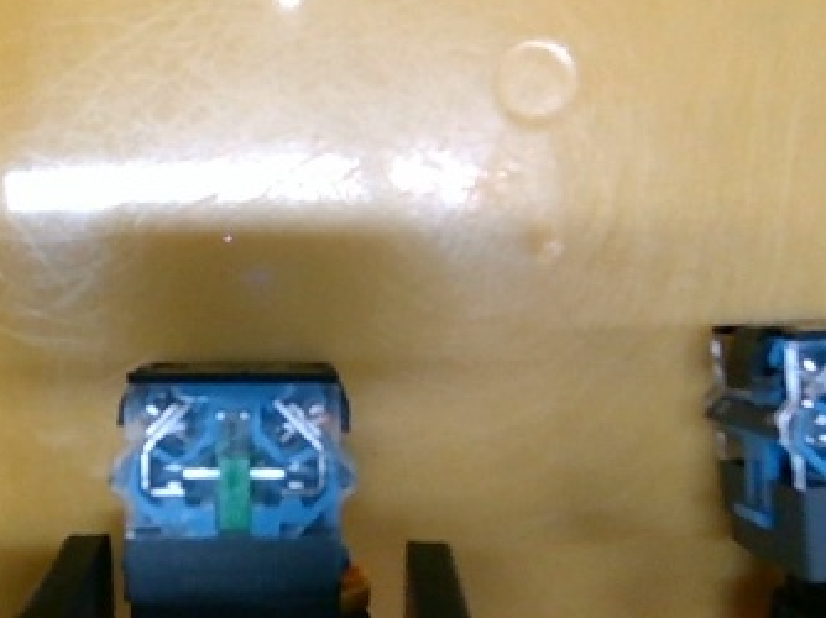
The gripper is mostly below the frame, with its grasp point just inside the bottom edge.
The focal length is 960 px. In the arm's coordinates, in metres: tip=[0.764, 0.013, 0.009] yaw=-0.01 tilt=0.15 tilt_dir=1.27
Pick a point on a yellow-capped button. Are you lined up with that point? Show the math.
Yellow-capped button: at (238, 567)
Where the gripper would land: (262, 594)
Gap right in the image ~ -0.003 m
Gap up in the image ~ 0.011 m
Image right, in the arm's axes = (cos(yaw), sin(yaw)) = (cos(-0.01), sin(-0.01)) = (1.000, -0.010)
Image up, in the arm's axes = (-sin(yaw), cos(yaw)) = (0.010, 1.000)
Move = gap right * image right + gap up * image up = -0.003 * (1.000, -0.010) + 0.011 * (0.010, 1.000) = (-0.003, 0.011) m
Goal = tip + move = (0.764, 0.013) + (-0.003, 0.011) = (0.761, 0.024) m
Length of the move = sqrt((-0.003)**2 + 0.011**2) = 0.011 m
Lined up (within 0.02 m)? 0.011 < 0.02, so yes
